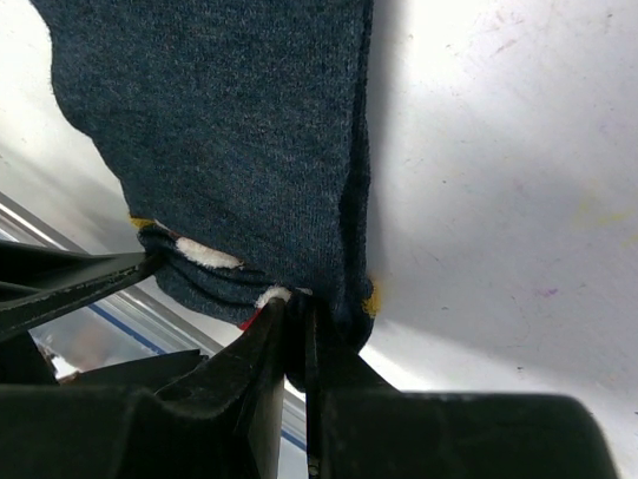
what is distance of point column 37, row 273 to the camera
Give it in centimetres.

16.5cm

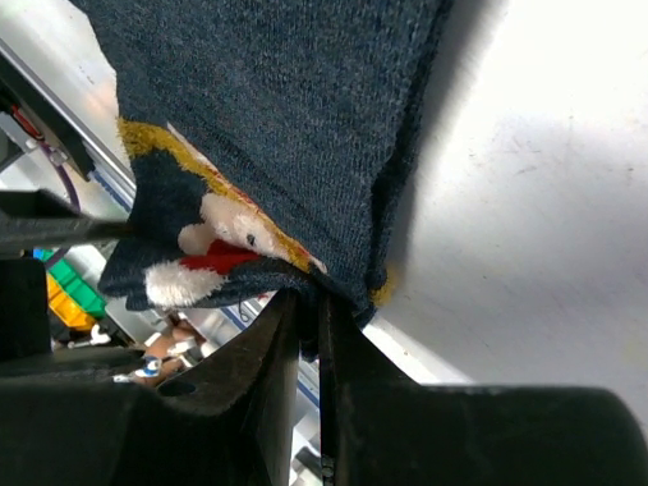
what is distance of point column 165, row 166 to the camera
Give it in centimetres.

14.7cm

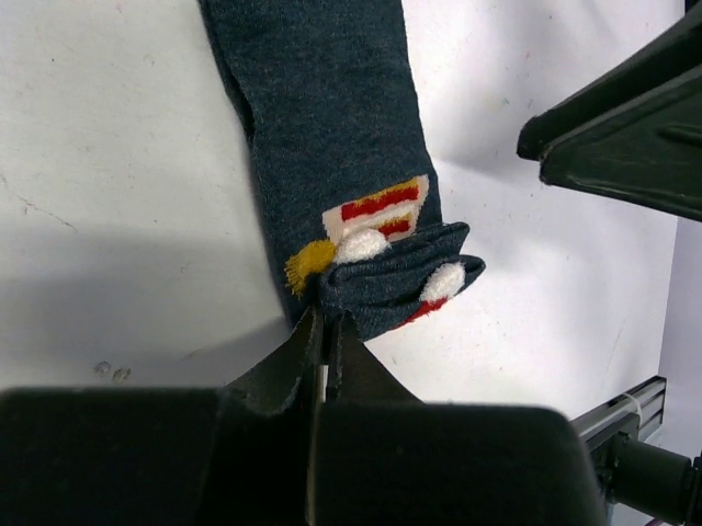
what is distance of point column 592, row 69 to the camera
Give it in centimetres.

32.2cm

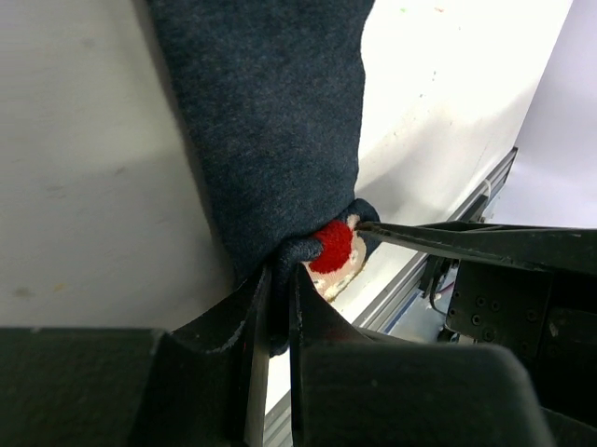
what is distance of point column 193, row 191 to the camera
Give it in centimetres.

11.0cm

